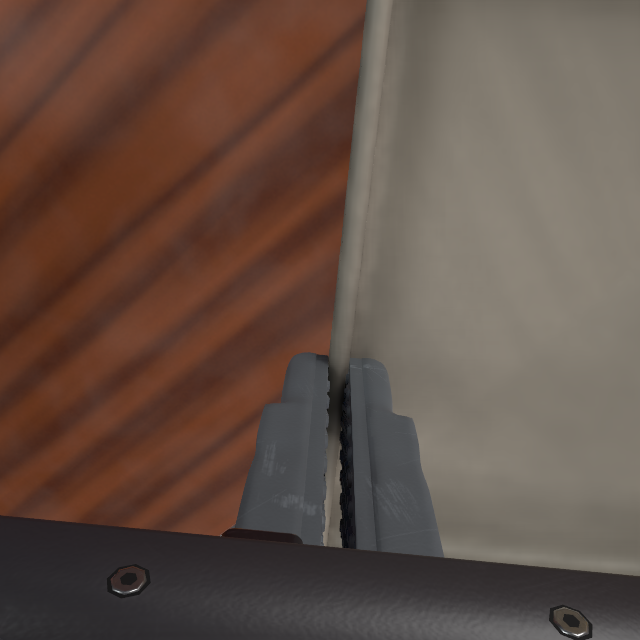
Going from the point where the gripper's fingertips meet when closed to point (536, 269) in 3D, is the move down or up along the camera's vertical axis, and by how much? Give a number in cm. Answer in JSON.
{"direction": "up", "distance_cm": 3.2}

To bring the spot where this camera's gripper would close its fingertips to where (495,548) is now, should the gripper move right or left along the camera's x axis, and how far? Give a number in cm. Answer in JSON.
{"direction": "right", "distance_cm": 5.2}

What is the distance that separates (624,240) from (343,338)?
0.254 feet

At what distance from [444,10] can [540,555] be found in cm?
16.2

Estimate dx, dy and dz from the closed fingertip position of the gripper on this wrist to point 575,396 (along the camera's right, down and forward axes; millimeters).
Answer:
(69, 3, 6)

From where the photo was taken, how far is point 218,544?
7.3 cm

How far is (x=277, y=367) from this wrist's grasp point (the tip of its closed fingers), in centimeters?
21.8

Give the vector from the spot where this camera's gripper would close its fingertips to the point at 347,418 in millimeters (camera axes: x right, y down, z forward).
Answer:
(2, 5, -22)

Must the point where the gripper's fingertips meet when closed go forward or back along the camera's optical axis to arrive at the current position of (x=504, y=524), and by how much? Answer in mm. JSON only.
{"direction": "forward", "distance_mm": 23}

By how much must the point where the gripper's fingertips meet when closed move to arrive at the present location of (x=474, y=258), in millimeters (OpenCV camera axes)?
(37, -35, -8)

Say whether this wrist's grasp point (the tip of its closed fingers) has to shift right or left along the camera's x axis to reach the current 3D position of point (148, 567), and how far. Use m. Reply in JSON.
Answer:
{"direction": "left", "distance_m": 0.024}

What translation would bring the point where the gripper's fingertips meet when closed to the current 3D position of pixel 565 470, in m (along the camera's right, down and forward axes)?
(0.070, 0.027, 0.015)

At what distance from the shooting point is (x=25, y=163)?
0.33 meters

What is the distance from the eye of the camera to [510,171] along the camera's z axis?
14.6cm

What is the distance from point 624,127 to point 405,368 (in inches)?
3.23

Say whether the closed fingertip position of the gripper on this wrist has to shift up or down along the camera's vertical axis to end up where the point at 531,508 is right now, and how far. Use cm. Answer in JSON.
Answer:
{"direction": "down", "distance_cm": 4.0}

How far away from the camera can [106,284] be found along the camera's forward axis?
1.174ft

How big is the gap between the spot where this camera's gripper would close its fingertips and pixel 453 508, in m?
0.06

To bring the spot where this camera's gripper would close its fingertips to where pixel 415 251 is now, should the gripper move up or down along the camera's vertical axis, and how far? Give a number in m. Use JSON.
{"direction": "up", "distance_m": 0.037}

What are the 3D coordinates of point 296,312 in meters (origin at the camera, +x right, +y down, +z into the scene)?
(-0.015, -0.005, 0.363)
